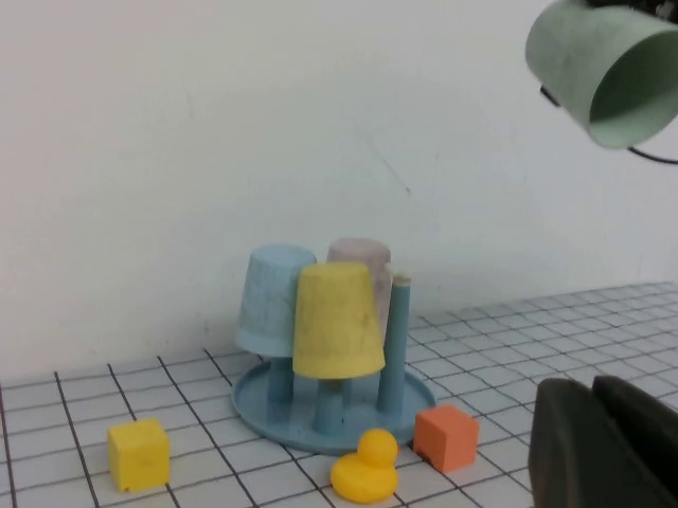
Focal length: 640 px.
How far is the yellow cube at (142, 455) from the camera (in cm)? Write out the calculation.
Actual size: about 4.3 cm
Opposite edges: (108, 455), (168, 455)
Apparent size = 168 - 108 = 60 px
Distance = focal length * actual size / apparent size = 640 * 4.3 / 60 = 45.9 cm
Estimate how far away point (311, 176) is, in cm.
75.7
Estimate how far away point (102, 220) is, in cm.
64.0
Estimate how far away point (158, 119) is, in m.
0.644
